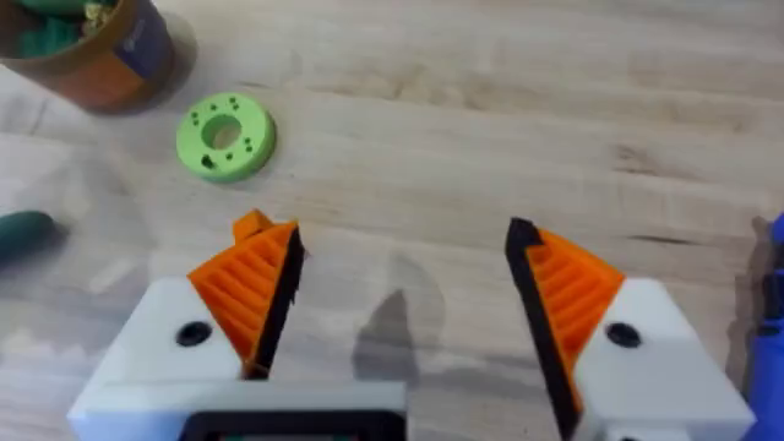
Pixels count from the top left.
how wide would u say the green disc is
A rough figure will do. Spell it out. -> Nine centimetres
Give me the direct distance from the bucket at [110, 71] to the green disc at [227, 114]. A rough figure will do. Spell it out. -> Ten centimetres
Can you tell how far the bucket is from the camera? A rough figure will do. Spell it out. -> Forty centimetres
